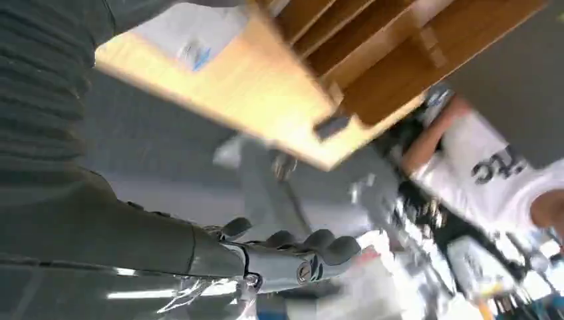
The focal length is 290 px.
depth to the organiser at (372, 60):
32 centimetres.
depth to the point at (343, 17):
24 centimetres.
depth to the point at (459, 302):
211 centimetres.
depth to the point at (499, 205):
94 centimetres.
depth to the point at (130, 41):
27 centimetres.
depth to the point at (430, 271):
225 centimetres.
